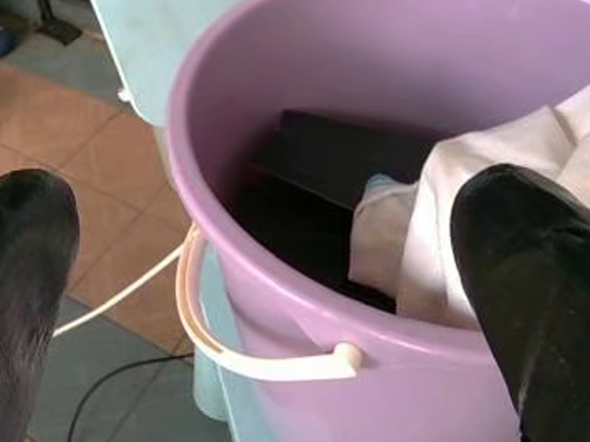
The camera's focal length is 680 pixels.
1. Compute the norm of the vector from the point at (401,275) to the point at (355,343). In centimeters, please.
Best guess: 9.1 cm.
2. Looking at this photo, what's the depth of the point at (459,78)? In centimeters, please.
Its depth is about 53.2 cm.
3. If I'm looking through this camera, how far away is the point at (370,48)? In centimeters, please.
I'd say 51.9 cm.
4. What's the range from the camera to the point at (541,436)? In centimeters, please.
It's about 8.5 cm away.
